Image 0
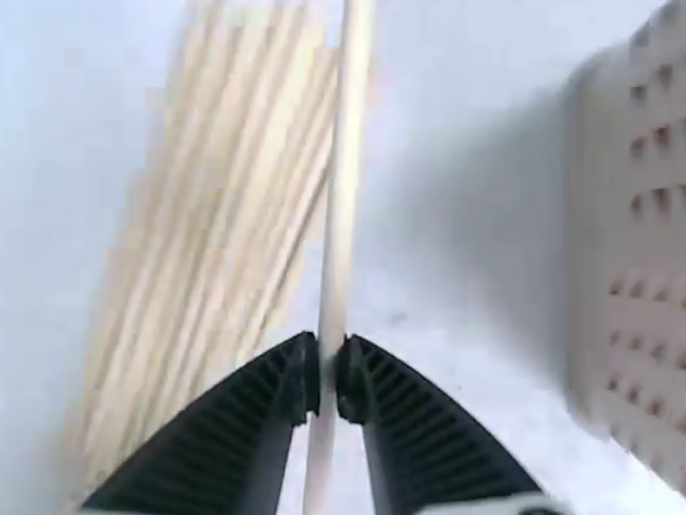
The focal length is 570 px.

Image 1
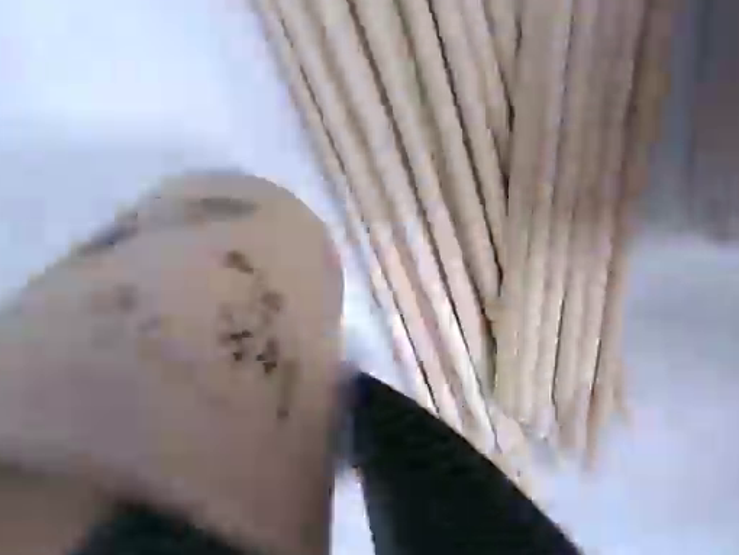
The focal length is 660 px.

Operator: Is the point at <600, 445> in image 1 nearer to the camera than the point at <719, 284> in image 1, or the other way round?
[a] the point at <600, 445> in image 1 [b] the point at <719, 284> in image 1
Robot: [b] the point at <719, 284> in image 1
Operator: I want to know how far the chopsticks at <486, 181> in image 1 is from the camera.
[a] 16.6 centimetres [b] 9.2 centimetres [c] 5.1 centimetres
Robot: [a] 16.6 centimetres
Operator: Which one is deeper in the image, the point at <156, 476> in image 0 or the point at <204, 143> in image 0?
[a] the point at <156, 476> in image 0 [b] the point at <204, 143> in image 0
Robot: [b] the point at <204, 143> in image 0
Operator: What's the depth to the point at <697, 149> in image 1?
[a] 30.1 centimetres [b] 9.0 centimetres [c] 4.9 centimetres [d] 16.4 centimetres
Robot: [d] 16.4 centimetres
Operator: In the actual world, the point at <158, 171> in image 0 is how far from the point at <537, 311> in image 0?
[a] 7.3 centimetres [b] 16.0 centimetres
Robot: [b] 16.0 centimetres
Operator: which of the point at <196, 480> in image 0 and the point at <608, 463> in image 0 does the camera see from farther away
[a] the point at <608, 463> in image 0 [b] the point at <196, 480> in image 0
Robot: [a] the point at <608, 463> in image 0
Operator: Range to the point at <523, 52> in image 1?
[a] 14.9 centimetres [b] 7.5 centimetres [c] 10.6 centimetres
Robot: [a] 14.9 centimetres
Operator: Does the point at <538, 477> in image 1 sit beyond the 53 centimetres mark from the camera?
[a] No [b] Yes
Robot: [a] No
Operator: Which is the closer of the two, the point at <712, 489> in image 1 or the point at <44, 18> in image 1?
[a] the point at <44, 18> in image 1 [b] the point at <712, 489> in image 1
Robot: [a] the point at <44, 18> in image 1
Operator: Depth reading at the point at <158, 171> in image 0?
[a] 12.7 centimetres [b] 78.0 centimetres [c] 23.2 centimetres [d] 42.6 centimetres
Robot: [c] 23.2 centimetres
